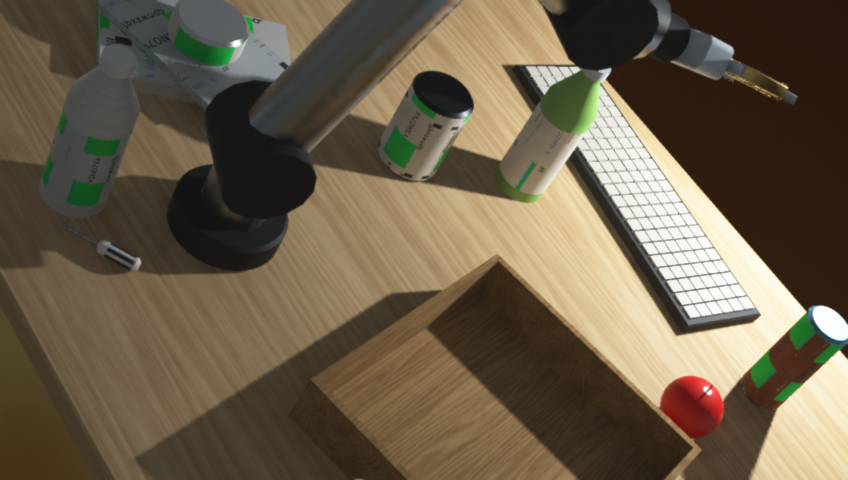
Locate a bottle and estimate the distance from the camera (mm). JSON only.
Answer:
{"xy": [550, 135], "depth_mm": 1434}

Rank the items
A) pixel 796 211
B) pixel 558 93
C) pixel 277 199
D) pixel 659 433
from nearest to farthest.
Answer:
pixel 277 199 → pixel 659 433 → pixel 558 93 → pixel 796 211

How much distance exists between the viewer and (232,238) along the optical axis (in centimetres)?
122.2

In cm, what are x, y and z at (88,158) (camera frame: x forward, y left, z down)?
(114.8, 30.3, -7.4)

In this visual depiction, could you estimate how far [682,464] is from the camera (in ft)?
4.077

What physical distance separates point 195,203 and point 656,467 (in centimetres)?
53.7

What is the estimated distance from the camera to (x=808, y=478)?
4.580 ft

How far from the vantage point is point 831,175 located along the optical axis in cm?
377.0

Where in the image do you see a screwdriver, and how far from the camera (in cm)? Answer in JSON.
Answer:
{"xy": [111, 251], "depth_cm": 117.7}

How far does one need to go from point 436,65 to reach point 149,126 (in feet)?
1.417

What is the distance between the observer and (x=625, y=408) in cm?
129.8

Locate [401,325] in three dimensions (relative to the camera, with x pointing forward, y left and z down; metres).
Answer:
(1.207, 0.021, 0.081)

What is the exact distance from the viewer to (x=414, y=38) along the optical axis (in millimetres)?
1096

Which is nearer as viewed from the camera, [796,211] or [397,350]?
[397,350]

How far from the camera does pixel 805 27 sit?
14.302 ft

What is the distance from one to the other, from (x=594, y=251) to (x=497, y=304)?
20.3 centimetres

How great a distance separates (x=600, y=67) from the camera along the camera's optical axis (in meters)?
1.171

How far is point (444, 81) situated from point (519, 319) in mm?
279

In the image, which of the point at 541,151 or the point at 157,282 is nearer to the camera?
the point at 157,282
